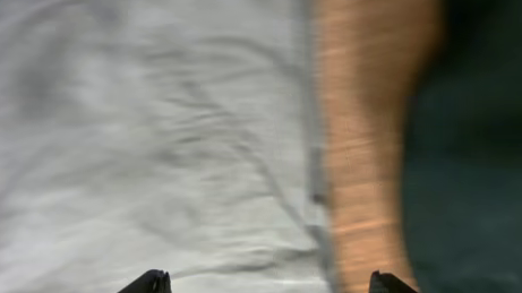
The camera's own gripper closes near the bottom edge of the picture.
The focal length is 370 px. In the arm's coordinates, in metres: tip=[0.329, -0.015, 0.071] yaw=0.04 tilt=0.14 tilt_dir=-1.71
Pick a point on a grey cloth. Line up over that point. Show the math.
Grey cloth: at (116, 132)
Spot straight below the gripper: (275, 133)
Offset right in the image ≈ -0.073 m
Offset up in the image ≈ -0.001 m
Image right, in the arm's axes = (cos(yaw), sin(yaw)) = (cos(0.04), sin(0.04)) = (0.999, 0.040)
Image up, in the arm's axes = (-sin(yaw), cos(yaw)) = (-0.040, 0.999)
Move = offset right × image right + offset up × image up = -0.073 × (0.999, 0.040) + (-0.001) × (-0.040, 0.999) = (-0.073, -0.004) m
New position = tip + move = (0.329, -0.015) + (-0.073, -0.004) = (0.256, -0.019) m
Length of the move = √((-0.073)² + (-0.004)²) = 0.073 m
Lined up to begin with (within 0.02 m)? 0.073 ≥ 0.02, so no
